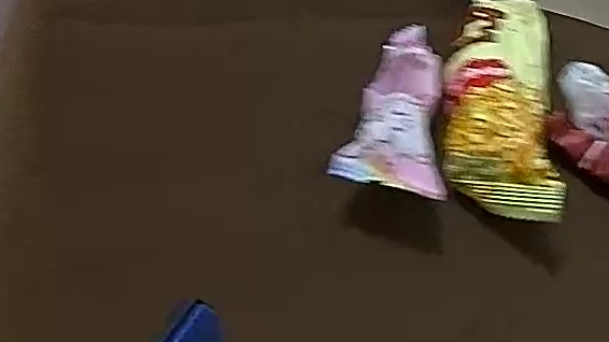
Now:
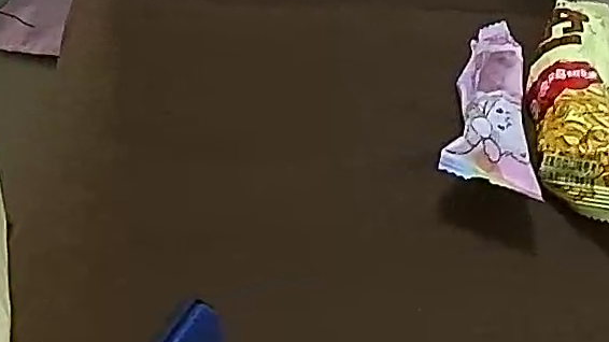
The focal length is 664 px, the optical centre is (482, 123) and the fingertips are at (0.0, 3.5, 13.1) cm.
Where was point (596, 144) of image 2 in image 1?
[500, 140]
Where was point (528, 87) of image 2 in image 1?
[442, 88]
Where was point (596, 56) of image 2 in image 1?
[512, 53]
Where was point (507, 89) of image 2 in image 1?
[413, 92]
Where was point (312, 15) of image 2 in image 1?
[227, 32]
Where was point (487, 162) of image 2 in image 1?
[383, 164]
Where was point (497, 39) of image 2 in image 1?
[409, 42]
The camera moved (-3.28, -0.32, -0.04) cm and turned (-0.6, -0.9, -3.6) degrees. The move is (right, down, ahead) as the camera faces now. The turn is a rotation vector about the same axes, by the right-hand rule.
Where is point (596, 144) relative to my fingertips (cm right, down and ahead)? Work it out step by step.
In image 1: (500, 140)
Lens distortion: small
Without the rotation = (500, 140) rotated by (0.6, 0.9, 3.6) degrees = (510, 134)
Shift in x = 510 - 596 = -86 px
Pixels from centre = 510 - 482 = 28 px
Depth = (focal length * move right - pixels from centre * move ahead) / shift = (664 * (-3.28) - 28 * (-0.04)) / (-86) = (-2177.92 - (-1.12)) / (-86) = -2176.8 / (-86) = 25.3 cm
Right of the camera = (x - centre x) * depth / focal length = (596 - 482) * 25.3 / 664 = 4.3 cm
Down from the camera = (y - centre y) * depth / focal length = (144 - 123) * 25.3 / 664 = 0.8 cm
Offset = (right, down, depth) - fingertips = (4.3, 0.8, 25.3) - (0.0, 3.5, 13.1) = (4.3, -2.7, 12.2) cm
Between the fingers? no
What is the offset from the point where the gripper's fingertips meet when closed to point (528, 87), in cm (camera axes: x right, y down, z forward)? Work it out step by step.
In image 1: (442, 88)
Lens distortion: small
Without the rotation = (442, 88) rotated by (0.6, 0.9, 3.6) degrees = (455, 79)
Shift in x = 455 - 528 = -73 px
Pixels from centre = 455 - 482 = -27 px
Depth = (focal length * move right - pixels from centre * move ahead) / shift = (664 * (-3.28) - (-27) * (-0.04)) / (-73) = (-2177.92 - 1.08) / (-73) = -2179 / (-73) = 29.8 cm
Right of the camera = (x - centre x) * depth / focal length = (528 - 482) * 29.8 / 664 = 2.1 cm
Down from the camera = (y - centre y) * depth / focal length = (87 - 123) * 29.8 / 664 = -1.6 cm
Offset = (right, down, depth) - fingertips = (2.1, -1.6, 29.8) - (0.0, 3.5, 13.1) = (2.1, -5.1, 16.7) cm
Between the fingers? no
